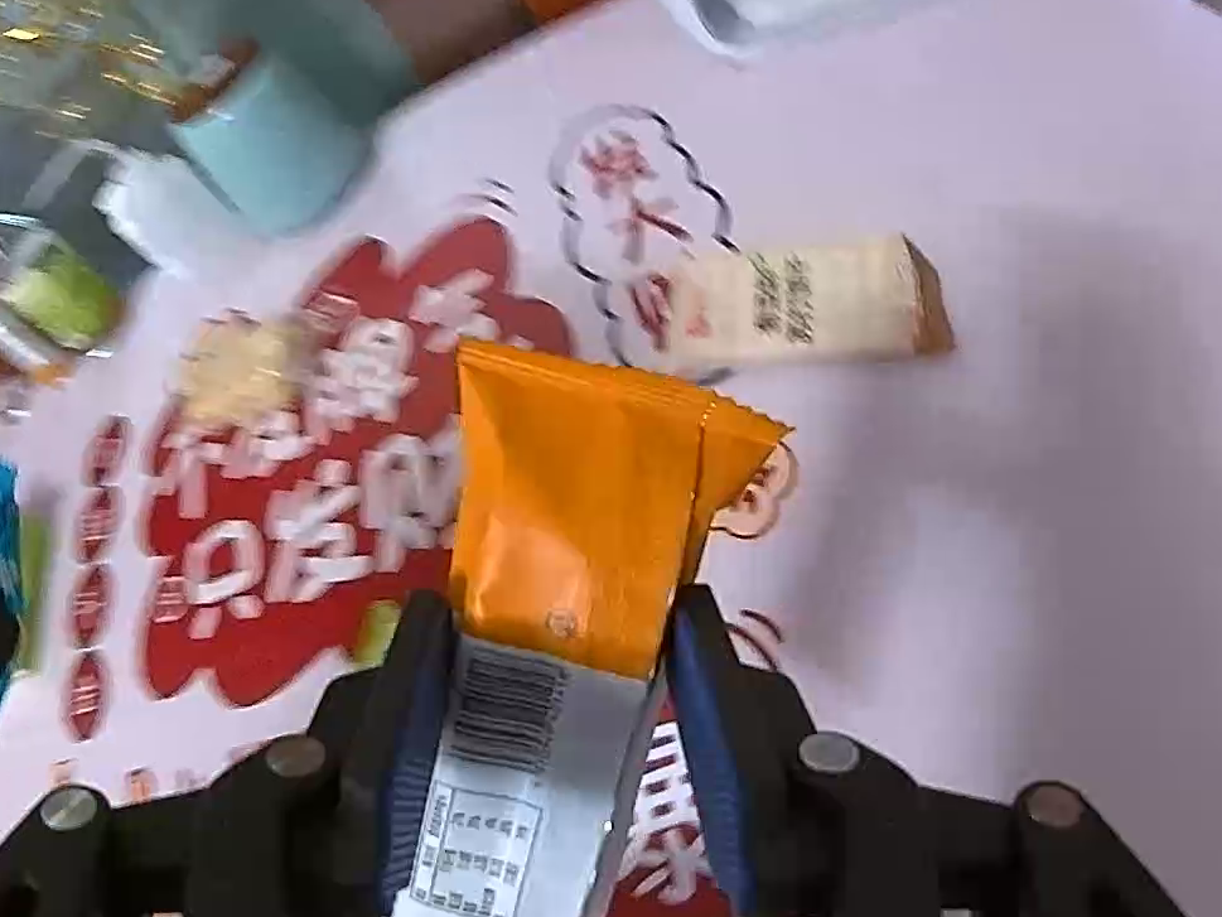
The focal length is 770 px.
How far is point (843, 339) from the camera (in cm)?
31.2
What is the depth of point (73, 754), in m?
0.401
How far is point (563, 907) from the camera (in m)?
0.098
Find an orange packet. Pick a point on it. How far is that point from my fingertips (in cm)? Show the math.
Where the fingertips would meet: at (563, 618), depth ~ 12.9 cm
Orange packet: at (600, 474), depth ~ 11.0 cm
Ahead = object depth - fingertip depth = 11.0 - 12.9 = -1.9 cm
Right of the fingertips ~ 0.5 cm
Down from the fingertips ~ -2.7 cm
Straight-line distance = sqrt(ahead**2 + right**2 + down**2) = sqrt((-1.9)**2 + 0.5**2 + (-2.7)**2) = 3.3 cm
